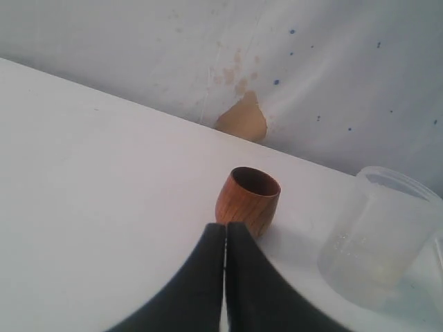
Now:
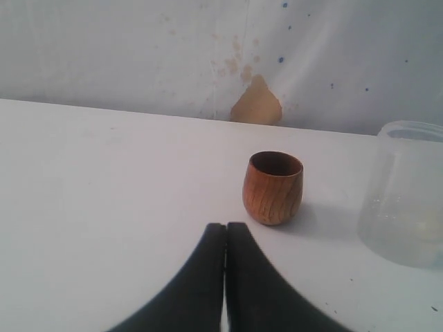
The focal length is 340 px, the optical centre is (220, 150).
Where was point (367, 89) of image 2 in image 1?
[350, 129]
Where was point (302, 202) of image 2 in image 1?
[272, 224]
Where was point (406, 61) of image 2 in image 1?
[391, 111]
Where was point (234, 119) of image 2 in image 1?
[220, 128]
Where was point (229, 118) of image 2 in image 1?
[214, 126]
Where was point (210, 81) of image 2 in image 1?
[204, 85]
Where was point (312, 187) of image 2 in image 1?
[282, 211]
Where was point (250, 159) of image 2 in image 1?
[232, 172]
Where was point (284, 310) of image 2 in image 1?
on the gripper
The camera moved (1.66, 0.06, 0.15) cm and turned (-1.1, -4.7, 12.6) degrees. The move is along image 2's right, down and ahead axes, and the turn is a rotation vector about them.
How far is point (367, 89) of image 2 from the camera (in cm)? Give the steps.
Same point in image 1: (350, 129)
Lens distortion: small
With the camera's turn undone = (350, 129) rotated by (1.1, 4.7, -12.6) degrees = (374, 90)
Disparity in x = 374 - 367 = 7 px, too small to triangulate
Depth by eye: about 72.4 cm
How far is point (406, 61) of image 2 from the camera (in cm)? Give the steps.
Same point in image 1: (391, 111)
Lens distortion: small
With the camera's turn undone = (391, 111) rotated by (1.1, 4.7, -12.6) degrees = (414, 61)
Disparity in x = 414 - 406 = 8 px, too small to triangulate
Depth by eye: about 69.2 cm
